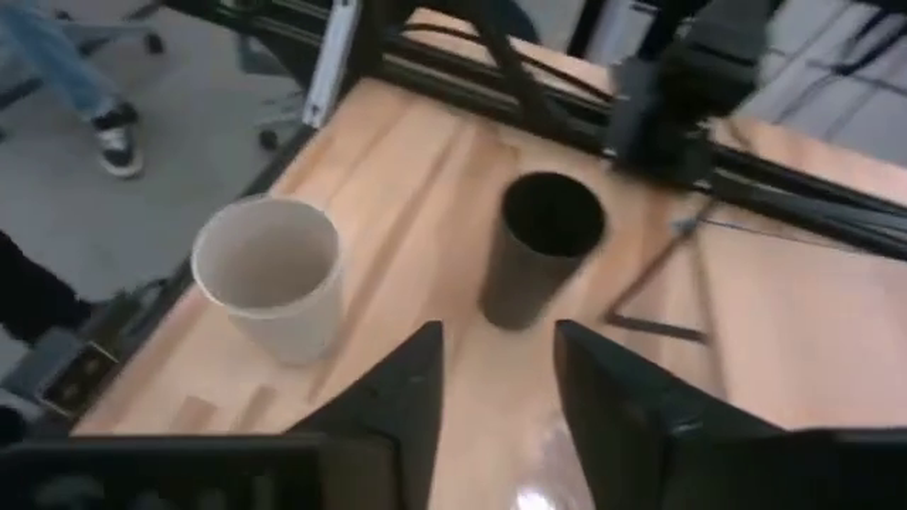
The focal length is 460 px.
How far from the camera would you say the white mug is? Answer in a sentence. Answer: It's roughly 32.1 centimeters from the lens.
From this vantage point, how far off is the black cup seen at (549,233)? Tell me briefly. Answer: Around 34.3 centimeters.
Set the gripper width for the black cup seen at (549,233): how wide is it? Tell me briefly. Answer: Looks like 5.9 centimeters.
